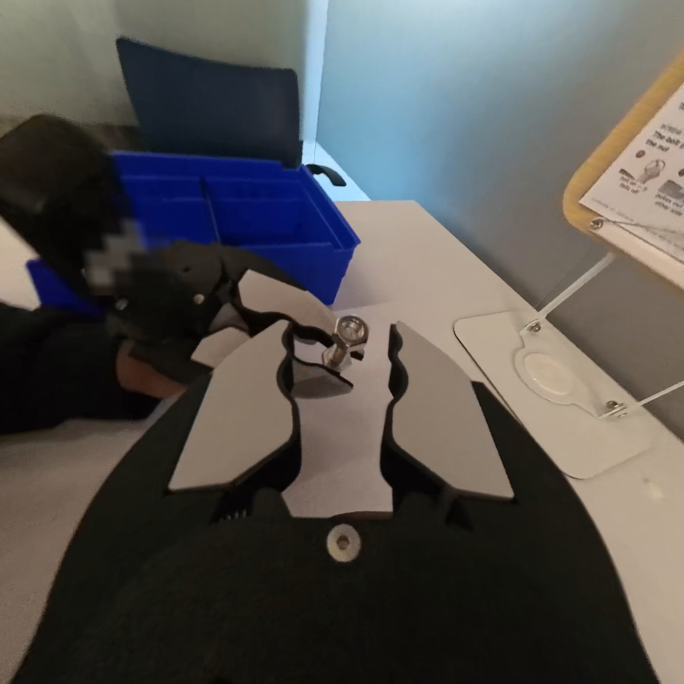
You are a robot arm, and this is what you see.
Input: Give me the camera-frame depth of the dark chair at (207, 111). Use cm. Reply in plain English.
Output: In this image, the depth of the dark chair at (207, 111) is roughly 83.0 cm.
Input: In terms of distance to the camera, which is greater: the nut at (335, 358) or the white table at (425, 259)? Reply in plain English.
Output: Of the nut at (335, 358) and the white table at (425, 259), the more distant from the viewpoint is the white table.
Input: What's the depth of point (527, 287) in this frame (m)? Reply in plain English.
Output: The distance between the lens and point (527, 287) is 0.496 m.
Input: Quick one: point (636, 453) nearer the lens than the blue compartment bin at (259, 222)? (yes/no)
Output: Yes.
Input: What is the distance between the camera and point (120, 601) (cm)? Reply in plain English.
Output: Along the camera's viewing axis, point (120, 601) is 4.2 cm out.
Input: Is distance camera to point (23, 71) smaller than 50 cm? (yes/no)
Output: No.
